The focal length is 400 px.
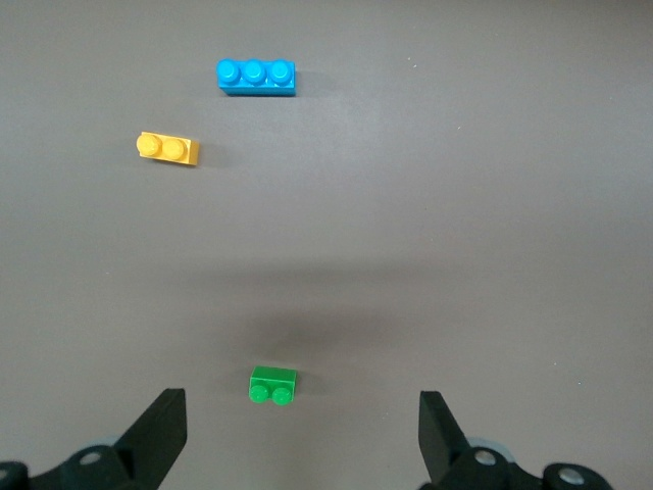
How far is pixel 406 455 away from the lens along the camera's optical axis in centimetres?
61.8

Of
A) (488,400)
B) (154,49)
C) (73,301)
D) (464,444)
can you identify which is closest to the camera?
(464,444)

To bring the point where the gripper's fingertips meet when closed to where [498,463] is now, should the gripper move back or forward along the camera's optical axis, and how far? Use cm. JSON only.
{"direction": "back", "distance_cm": 6.3}

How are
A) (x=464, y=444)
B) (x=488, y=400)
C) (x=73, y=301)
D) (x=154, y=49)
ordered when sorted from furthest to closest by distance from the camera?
(x=488, y=400) > (x=73, y=301) > (x=154, y=49) > (x=464, y=444)

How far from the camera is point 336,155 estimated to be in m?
0.540

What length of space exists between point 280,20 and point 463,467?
549 millimetres

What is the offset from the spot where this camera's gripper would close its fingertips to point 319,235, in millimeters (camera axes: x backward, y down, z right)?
(-393, -82, -4)

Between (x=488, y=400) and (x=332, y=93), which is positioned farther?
(x=488, y=400)

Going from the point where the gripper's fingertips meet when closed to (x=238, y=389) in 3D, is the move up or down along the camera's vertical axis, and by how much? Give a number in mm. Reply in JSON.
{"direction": "down", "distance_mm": 149}

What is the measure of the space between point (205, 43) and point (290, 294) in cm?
35.5

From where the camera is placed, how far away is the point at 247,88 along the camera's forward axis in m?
0.493

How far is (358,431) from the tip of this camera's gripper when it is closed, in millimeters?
499

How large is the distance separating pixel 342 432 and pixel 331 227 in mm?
319

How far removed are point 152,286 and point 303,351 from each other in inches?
9.36

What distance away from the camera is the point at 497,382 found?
0.600 m

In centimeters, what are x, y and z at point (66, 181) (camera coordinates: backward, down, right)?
(-53.7, -9.4, -36.0)

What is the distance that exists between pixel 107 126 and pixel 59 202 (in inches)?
4.99

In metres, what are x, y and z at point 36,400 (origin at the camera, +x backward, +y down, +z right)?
(-0.590, 0.228, -0.442)

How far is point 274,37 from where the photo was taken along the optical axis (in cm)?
51.3

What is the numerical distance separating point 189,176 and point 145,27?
7.72 inches

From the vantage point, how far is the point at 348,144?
538mm

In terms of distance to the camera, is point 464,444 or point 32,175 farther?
point 32,175

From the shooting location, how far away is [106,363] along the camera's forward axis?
58.3cm

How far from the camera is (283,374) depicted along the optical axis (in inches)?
22.71

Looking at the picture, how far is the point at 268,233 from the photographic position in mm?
556

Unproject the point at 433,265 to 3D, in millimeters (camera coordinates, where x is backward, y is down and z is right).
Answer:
(-568, 24, 148)
